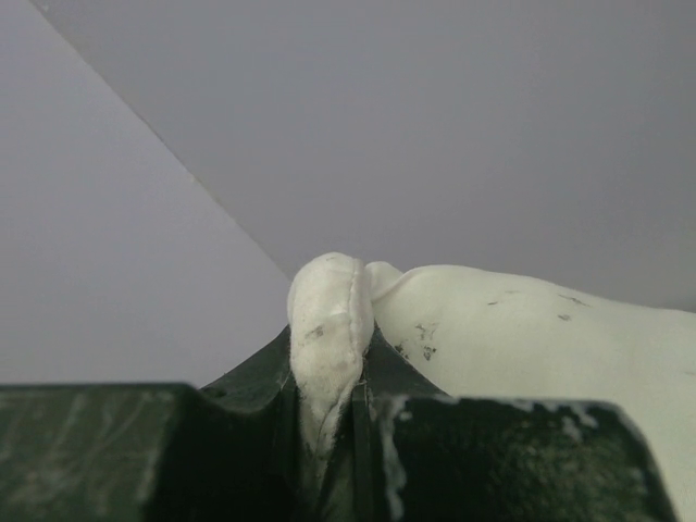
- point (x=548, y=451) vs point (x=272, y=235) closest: point (x=548, y=451)
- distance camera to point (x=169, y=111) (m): 0.340
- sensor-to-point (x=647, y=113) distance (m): 0.376
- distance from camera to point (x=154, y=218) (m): 0.347
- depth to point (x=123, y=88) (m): 0.324
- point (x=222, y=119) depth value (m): 0.349
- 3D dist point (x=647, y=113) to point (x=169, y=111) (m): 0.414
